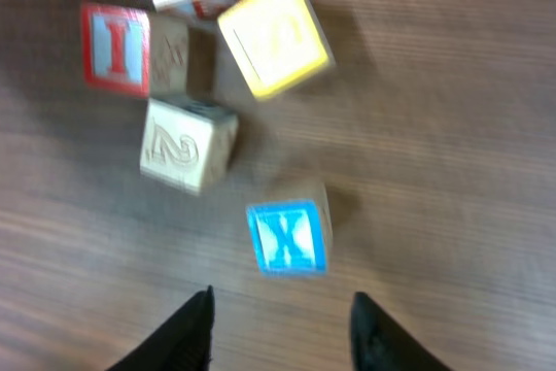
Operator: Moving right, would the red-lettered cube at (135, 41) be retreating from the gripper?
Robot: no
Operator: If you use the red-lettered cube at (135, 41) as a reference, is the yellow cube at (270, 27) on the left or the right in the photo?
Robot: right
